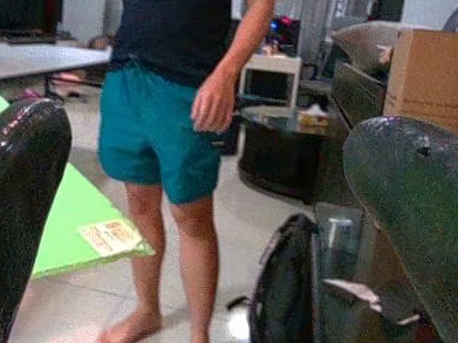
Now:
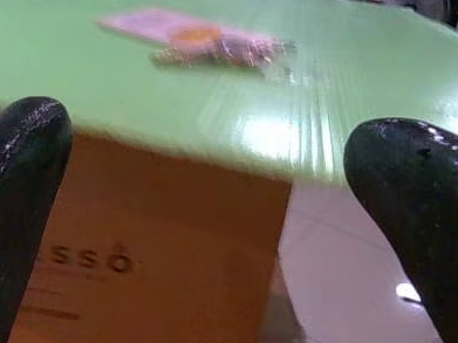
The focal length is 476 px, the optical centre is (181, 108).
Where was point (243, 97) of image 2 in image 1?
out of view
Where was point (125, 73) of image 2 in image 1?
out of view
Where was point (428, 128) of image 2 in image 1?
on the gripper
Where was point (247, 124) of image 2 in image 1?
out of view
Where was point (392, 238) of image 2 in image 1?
on the gripper
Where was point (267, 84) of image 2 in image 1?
out of view
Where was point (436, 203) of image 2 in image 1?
on the gripper
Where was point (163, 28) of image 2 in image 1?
out of view
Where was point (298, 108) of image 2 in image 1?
out of view
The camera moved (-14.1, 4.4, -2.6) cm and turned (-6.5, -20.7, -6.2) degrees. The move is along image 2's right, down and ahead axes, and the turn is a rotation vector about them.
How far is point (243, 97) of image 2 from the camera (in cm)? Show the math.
Match in image 1: out of view, so can't triangulate
Depth by eye ≈ 21.3 cm
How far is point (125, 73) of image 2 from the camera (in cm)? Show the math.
Match in image 1: out of view, so can't triangulate
Depth by eye ≈ 22.7 cm
